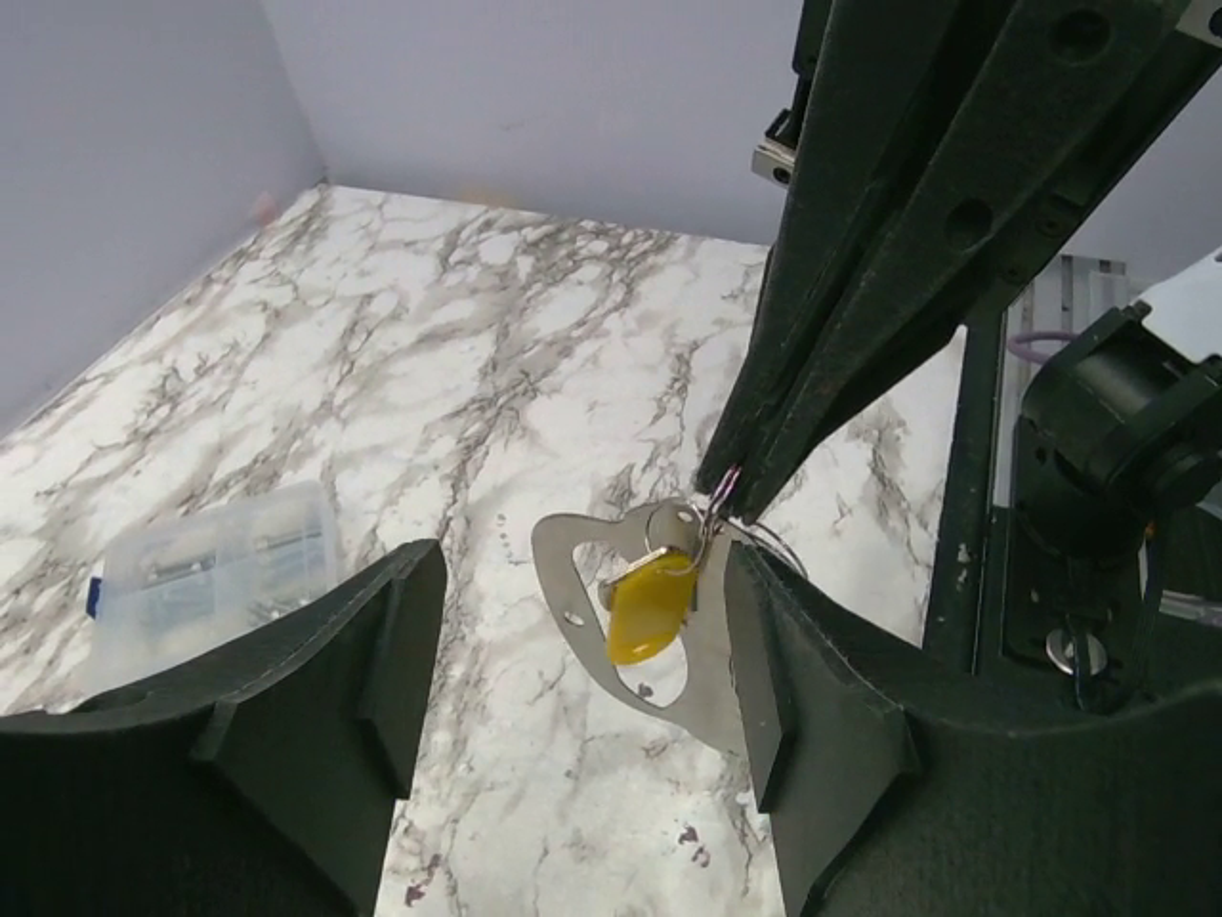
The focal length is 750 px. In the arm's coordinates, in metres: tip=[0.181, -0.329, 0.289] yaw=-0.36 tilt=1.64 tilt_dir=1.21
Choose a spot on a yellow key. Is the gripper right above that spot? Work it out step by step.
Yellow key: at (650, 608)
Going straight down, the gripper lands at: (648, 914)
Offset right in the picture ≈ 0.011 m
Offset up in the picture ≈ 0.015 m
Picture right, in the arm's axes = (cos(yaw), sin(yaw)) = (cos(-0.36), sin(-0.36)) = (0.936, -0.352)
Picture up, in the arm's axes = (-sin(yaw), cos(yaw)) = (0.352, 0.936)
Move = offset right × picture right + offset up × picture up = 0.011 × (0.936, -0.352) + 0.015 × (0.352, 0.936) = (0.016, 0.010) m
New position = tip + move = (0.181, -0.329) + (0.016, 0.010) = (0.197, -0.319) m
Length of the move = √(0.016² + 0.010²) = 0.019 m
Lined up (within 0.02 m)? 0.019 < 0.02, so yes
